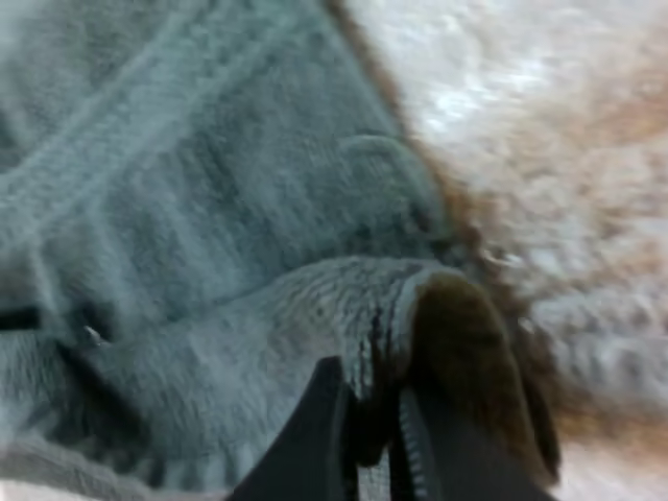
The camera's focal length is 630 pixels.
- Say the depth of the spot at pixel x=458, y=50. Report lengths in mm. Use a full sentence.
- The camera is separated from the spot at pixel x=458, y=50 by 135 millimetres.
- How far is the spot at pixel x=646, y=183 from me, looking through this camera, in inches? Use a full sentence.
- Looking through the camera, the spot at pixel x=646, y=183 is about 4.7 inches away.
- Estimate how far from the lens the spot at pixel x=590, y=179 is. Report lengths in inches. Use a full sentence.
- The spot at pixel x=590, y=179 is at a depth of 4.9 inches.
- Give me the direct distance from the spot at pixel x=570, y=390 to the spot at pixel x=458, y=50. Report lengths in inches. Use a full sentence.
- Measured in 3D, the distance from the spot at pixel x=570, y=390 to the spot at pixel x=458, y=50 is 3.0 inches.
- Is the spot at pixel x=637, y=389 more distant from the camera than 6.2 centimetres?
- yes
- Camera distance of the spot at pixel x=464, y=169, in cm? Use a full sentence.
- In camera coordinates, the spot at pixel x=464, y=169 has a depth of 13.8 centimetres.
